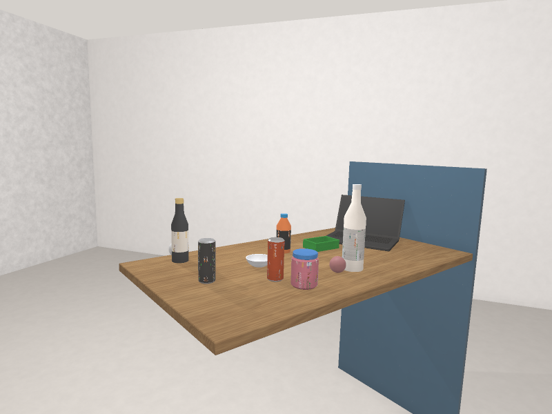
**Question:** i need the depth for the bottle at pixel (354, 233)
Use centimetres. Return JSON.
**Answer:** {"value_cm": 127}

**Question:** camera to the jar at pixel (304, 269) distance pls
Use centimetres. Return JSON.
**Answer:** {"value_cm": 110}

**Question:** What's the camera depth reading for the surface at (422, 359) in centimetres? Return JSON.
**Answer:** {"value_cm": 179}

**Question:** The bowl at pixel (257, 258): less than 200 centimetres from camera? Return JSON.
**Answer:** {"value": true}

**Question:** Where along the depth axis is the surface at (442, 270), counting from the camera in centimetres? Return JSON.
**Answer:** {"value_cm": 141}

**Question:** what is distance of the surface at (348, 286) to the camera
Use centimetres. Return JSON.
**Answer:** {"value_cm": 116}

